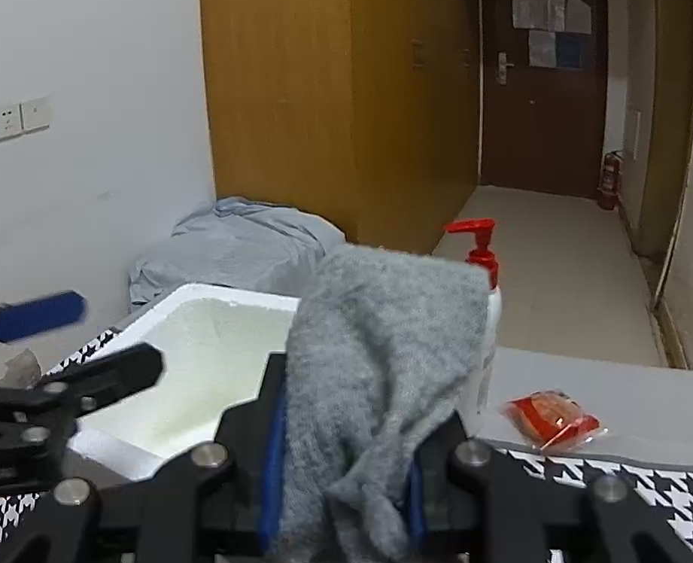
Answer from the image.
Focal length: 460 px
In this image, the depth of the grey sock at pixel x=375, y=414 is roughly 0.09 m.
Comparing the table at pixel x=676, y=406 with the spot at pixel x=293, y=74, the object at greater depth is the spot at pixel x=293, y=74.
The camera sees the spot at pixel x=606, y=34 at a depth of 2.71 m.
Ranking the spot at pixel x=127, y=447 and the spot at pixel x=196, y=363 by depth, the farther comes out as the spot at pixel x=196, y=363.
